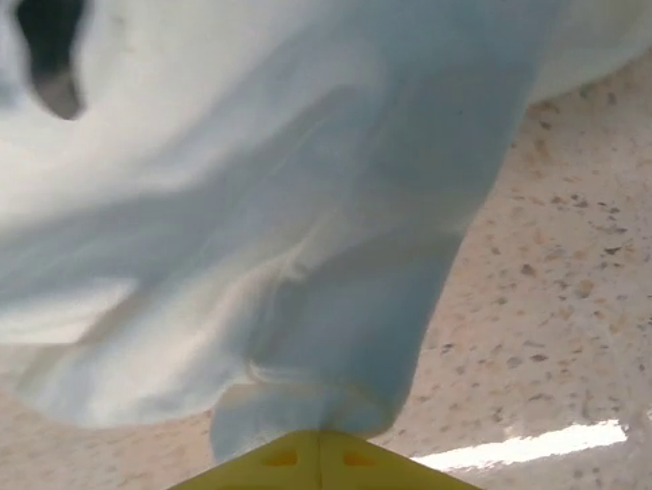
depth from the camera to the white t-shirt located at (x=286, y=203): 150 mm
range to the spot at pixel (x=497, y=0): 121 mm
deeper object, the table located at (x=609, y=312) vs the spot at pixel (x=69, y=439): the spot at pixel (x=69, y=439)
